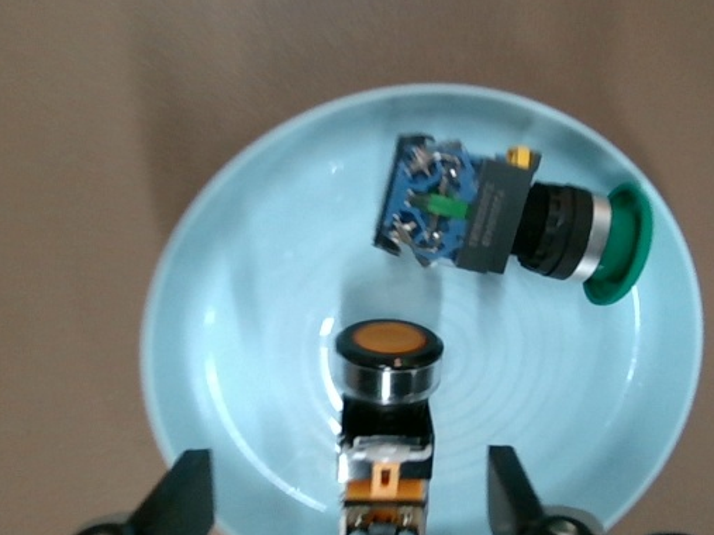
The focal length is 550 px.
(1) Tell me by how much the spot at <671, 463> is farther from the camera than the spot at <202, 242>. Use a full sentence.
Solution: The range offset of the spot at <671, 463> beyond the spot at <202, 242> is 3.9 cm.
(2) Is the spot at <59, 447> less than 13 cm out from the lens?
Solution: No
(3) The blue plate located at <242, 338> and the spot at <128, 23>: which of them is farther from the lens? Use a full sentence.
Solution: Comparing the spot at <128, 23> and the blue plate located at <242, 338>, the more distant object is the blue plate located at <242, 338>.
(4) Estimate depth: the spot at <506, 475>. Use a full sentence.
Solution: The photo places the spot at <506, 475> at a depth of 13.4 cm.
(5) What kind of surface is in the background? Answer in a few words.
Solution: A plain brown surface
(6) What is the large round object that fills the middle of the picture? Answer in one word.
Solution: Plate
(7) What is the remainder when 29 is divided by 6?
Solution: The remainder is 5.
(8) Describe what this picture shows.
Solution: Two push-button switches, one with a green cap and one with an orange top, are seen from above on a light blue plate, with dark gripper fingers at the bottom edge.
